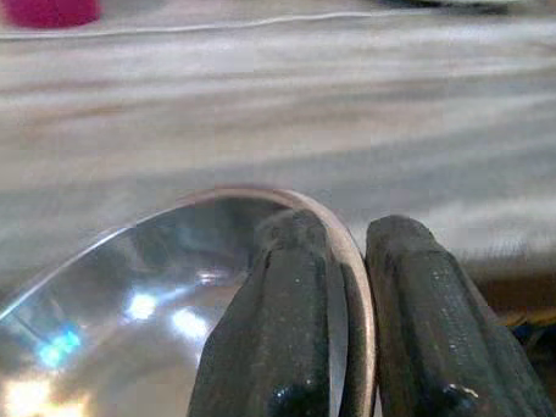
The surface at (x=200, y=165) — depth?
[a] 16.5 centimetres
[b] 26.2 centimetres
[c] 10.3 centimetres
b
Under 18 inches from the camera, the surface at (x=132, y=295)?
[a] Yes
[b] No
a
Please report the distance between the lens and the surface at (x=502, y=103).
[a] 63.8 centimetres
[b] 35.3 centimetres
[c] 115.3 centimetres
b
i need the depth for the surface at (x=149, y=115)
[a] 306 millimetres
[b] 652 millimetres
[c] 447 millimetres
a
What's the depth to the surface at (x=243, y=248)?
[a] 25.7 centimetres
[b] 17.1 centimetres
b
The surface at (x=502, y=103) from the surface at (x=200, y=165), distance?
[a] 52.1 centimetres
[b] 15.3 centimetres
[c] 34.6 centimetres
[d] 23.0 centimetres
d
